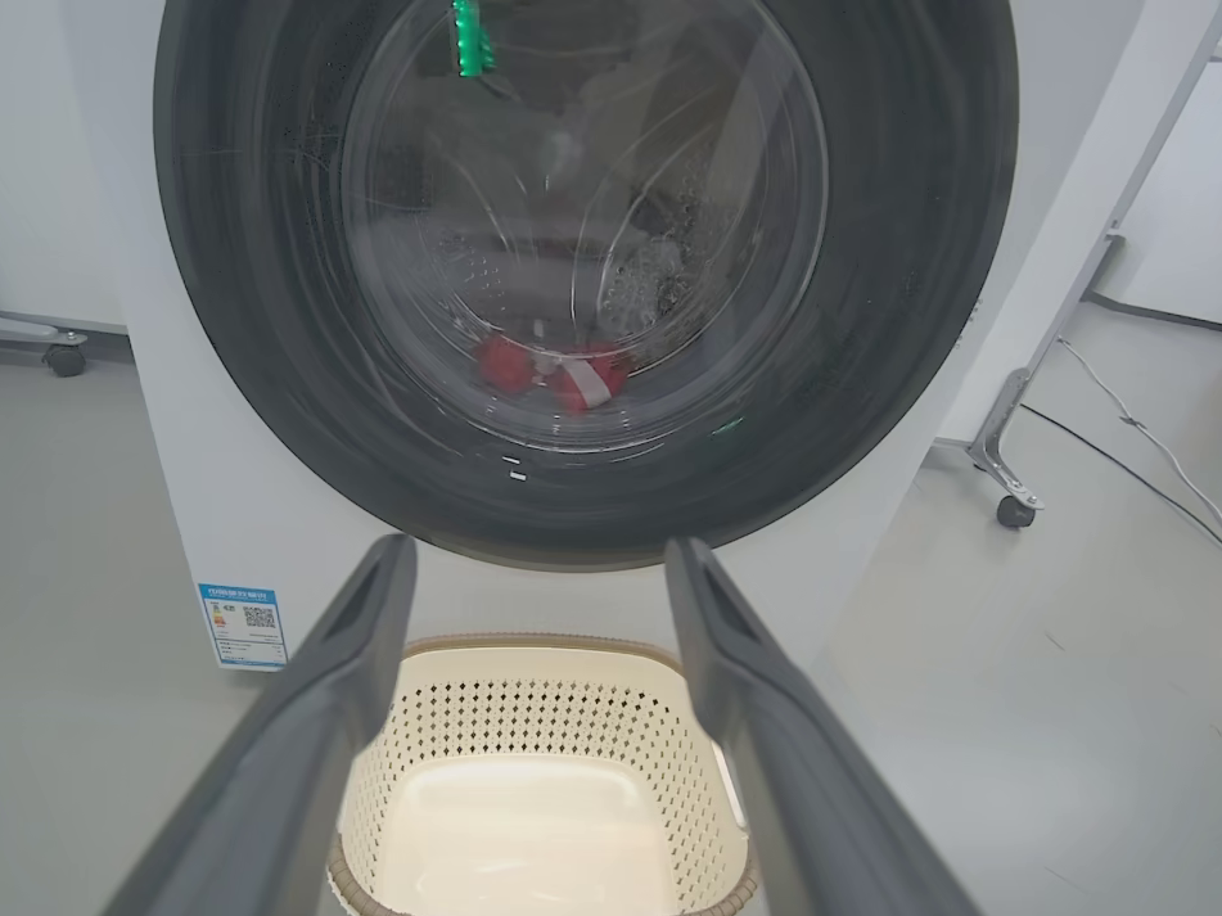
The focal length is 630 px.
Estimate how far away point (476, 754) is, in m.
0.518
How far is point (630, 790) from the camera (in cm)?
51.7
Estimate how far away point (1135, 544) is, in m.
1.019
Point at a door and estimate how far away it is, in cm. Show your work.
Position in the image: (244, 320)
Endpoints: (186, 285), (981, 285)
Size in pixels = 981 − 186 = 795 px
Physical size ≈ 43.6 cm
Depth = focal length × physical size ÷ size in pixels = 630 × 43.6 ÷ 795 = 34.6 cm
